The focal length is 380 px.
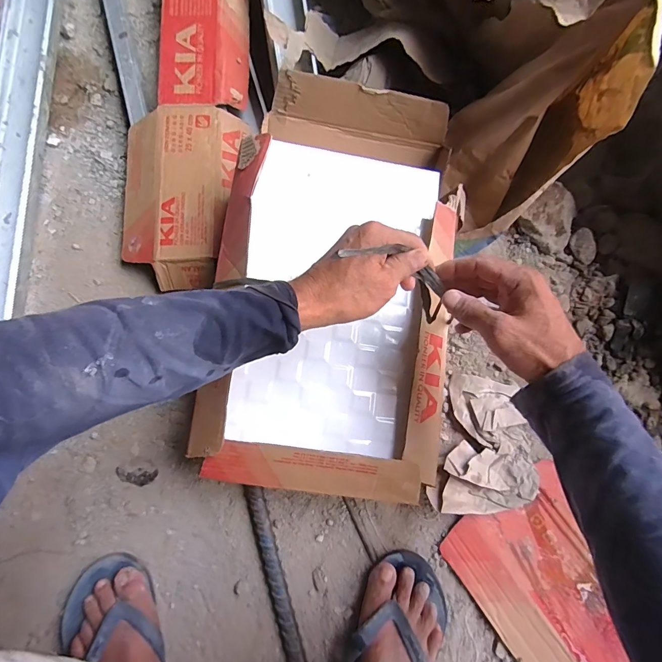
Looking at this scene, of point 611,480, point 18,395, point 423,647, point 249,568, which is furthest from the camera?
point 249,568

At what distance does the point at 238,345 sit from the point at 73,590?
0.465m

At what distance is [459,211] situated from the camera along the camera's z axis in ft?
1.718

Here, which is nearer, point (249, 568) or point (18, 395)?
point (18, 395)

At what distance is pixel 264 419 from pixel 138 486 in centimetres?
23.8

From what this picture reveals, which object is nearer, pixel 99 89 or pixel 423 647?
pixel 423 647

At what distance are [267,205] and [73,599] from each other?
0.554 metres

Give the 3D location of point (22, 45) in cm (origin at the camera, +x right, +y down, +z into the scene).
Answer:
(-53.6, -49.6, 65.8)

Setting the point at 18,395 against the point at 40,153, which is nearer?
the point at 18,395

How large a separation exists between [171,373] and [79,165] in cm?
58.0

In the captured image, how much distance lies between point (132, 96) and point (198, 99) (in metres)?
0.127

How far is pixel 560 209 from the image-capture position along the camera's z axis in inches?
23.57

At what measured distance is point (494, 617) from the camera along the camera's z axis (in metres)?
0.484

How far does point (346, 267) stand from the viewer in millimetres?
297

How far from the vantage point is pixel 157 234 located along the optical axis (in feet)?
1.815

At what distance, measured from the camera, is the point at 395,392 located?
1.527ft

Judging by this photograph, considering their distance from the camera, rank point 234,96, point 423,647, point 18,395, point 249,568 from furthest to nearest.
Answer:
point 234,96
point 249,568
point 423,647
point 18,395

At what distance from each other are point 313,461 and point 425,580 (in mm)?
231

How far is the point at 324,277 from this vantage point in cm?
29.9

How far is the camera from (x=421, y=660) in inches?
17.22

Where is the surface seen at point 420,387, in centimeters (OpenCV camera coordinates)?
(10.7, 6.7, 44.7)

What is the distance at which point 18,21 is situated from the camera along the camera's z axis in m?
0.661

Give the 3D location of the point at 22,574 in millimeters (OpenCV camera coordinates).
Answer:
(-411, 325, 504)
